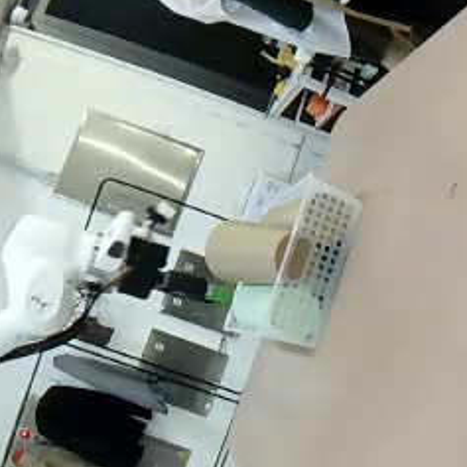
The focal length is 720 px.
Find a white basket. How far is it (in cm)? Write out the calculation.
Location: (328, 211)
Endpoints: (269, 337), (327, 186)
Size in the image = √((327 − 269)² + (337 − 186)²) = 162 px
Physical size ≈ 19.0 cm
Depth = focal length × physical size / size in the image = 720 × 19.0 / 162 = 84.4 cm
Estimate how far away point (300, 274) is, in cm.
81.7
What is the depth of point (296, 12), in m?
2.063
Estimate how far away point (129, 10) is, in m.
4.285
